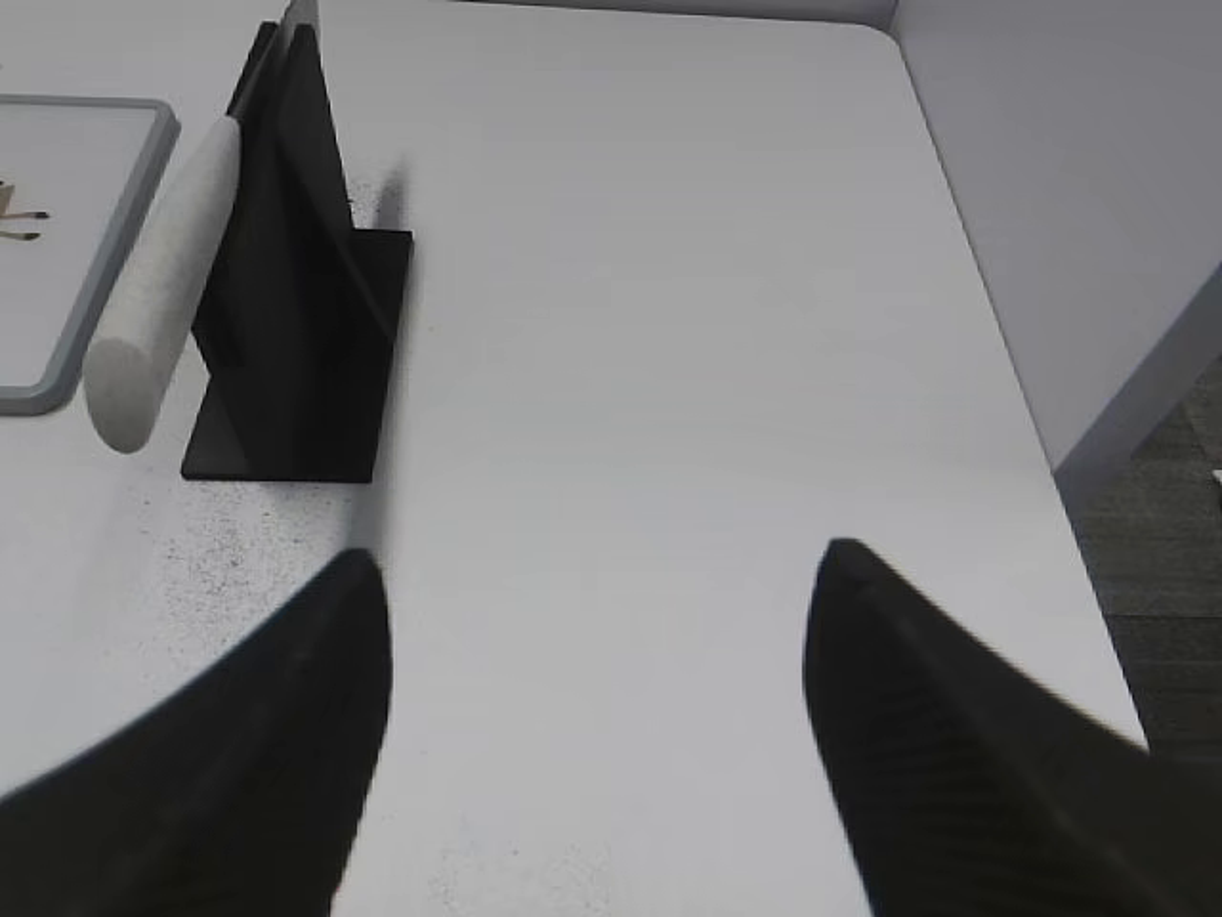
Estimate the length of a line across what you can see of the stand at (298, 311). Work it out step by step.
True size ≈ 17.1 cm
Edges: (270, 480), (331, 113)
Apparent size = √((331 - 270)² + (480 - 113)²) = 372 px
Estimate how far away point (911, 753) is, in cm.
8.8
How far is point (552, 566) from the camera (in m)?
0.382
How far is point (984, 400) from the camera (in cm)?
45.0
